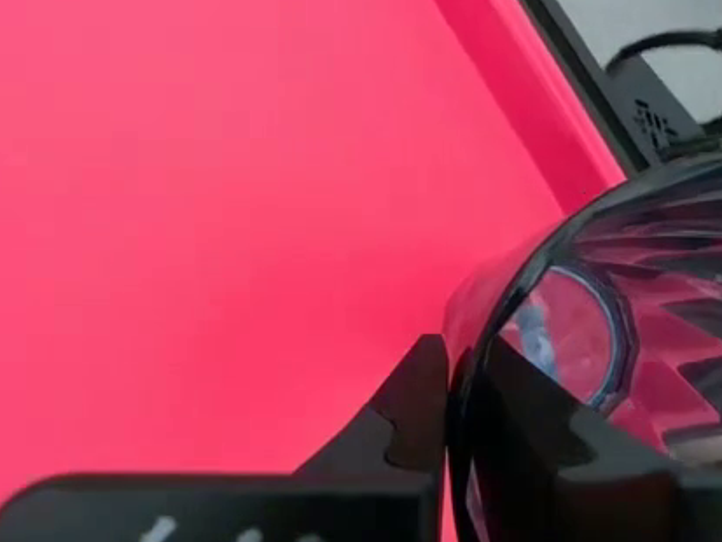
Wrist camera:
I need the actual distance from point (x=385, y=98) to the cup at (x=705, y=345), not the on-screen one. Give it in centimetres. Round it. Reply in plain English.
roughly 15 centimetres
Tell me the distance between the camera and point (x=617, y=152). Give it in centimetres. Round it. Reply in plain English.
Around 23 centimetres.
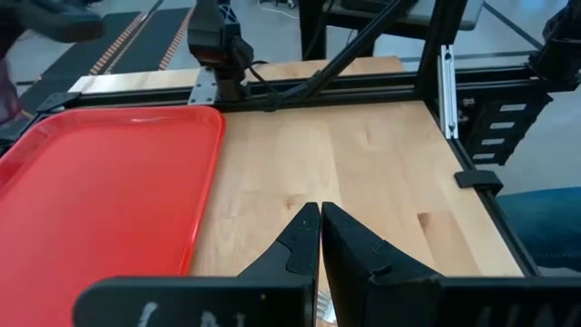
I need the actual distance from point (x=184, y=64) to the tray at (x=100, y=190), not the on-screen one. Give it in centimetres. Round it. Reply in plain English.
roughly 216 centimetres
Tell me the distance between the camera and the tray at (x=100, y=190). Give it in centimetres. Round it. Reply in plain English.
Around 44 centimetres.
